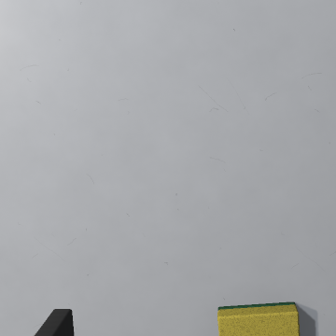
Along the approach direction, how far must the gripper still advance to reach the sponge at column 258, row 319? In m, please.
Approx. 0.283 m

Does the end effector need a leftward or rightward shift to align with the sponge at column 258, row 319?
Right

